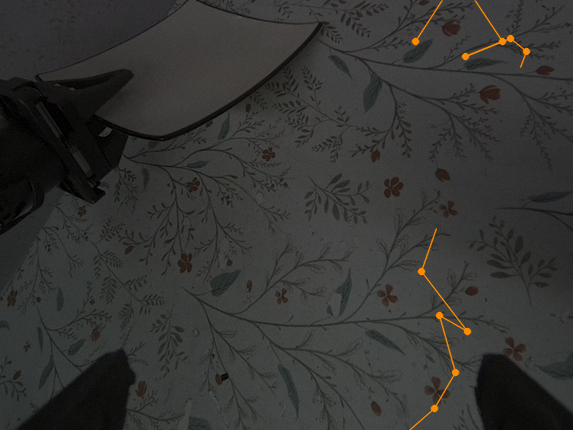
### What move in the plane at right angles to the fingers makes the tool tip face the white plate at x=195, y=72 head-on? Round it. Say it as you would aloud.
left eleven centimetres; up zero centimetres

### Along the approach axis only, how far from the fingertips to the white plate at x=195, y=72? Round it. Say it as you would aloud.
thirty centimetres

